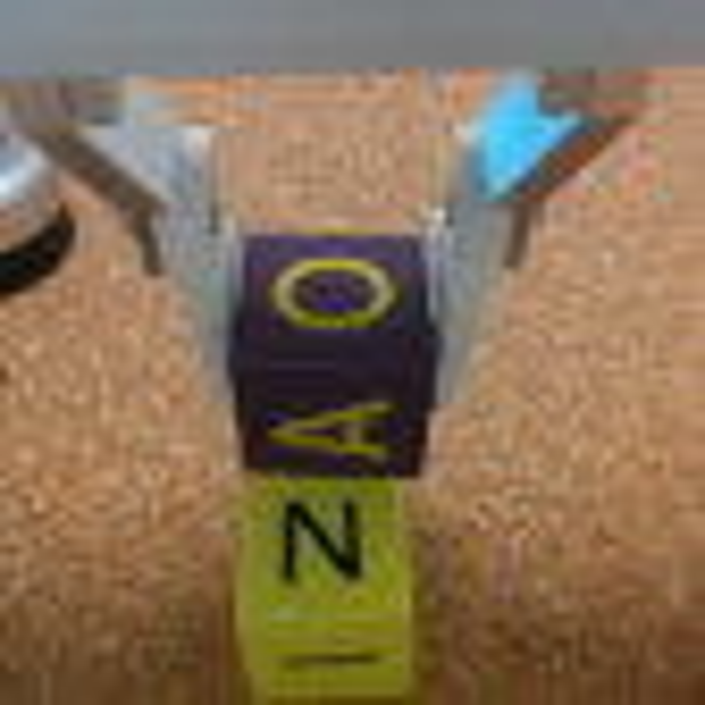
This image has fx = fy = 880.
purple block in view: yes
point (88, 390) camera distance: 26 centimeters
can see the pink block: no
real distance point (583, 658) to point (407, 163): 20 centimeters
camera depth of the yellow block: 17 centimeters
